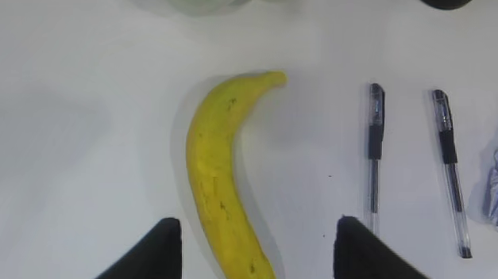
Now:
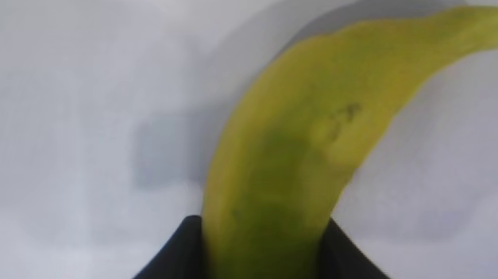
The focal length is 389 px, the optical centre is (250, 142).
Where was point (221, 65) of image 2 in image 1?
[189, 109]
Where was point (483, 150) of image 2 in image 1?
[291, 132]
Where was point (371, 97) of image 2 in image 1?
[237, 104]
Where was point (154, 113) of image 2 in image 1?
[165, 129]
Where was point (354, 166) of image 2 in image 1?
[237, 126]
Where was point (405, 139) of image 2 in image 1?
[261, 130]
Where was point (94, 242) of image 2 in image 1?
[142, 184]
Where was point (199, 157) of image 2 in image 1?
[184, 144]
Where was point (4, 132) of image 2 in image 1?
[107, 141]
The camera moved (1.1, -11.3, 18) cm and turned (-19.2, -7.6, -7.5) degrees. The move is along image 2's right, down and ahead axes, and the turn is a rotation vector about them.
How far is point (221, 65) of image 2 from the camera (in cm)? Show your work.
Match in image 1: (189, 109)
Lens distortion: small
Without the rotation = (189, 109) rotated by (19.2, 7.6, 7.5) degrees = (252, -35)
Disparity in y = -35 - 65 = -100 px
Pixels from centre = -35 - 142 = -177 px
Depth = (focal length * move down - pixels from centre * move ahead) / disparity = (389 * (-11.3) - (-177) * 18) / (-100) = (-4395.7 - (-3186)) / (-100) = -1209.7 / (-100) = 12.1 cm
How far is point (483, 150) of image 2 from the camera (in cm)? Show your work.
Match in image 1: (291, 132)
Lens distortion: small
Without the rotation = (291, 132) rotated by (19.2, 7.6, 7.5) degrees = (359, 3)
Disparity in y = 3 - 150 = -147 px
Pixels from centre = 3 - 142 = -139 px
Depth = (focal length * move down - pixels from centre * move ahead) / disparity = (389 * (-11.3) - (-139) * 18) / (-147) = (-4395.7 - (-2502)) / (-147) = -1893.7 / (-147) = 12.9 cm
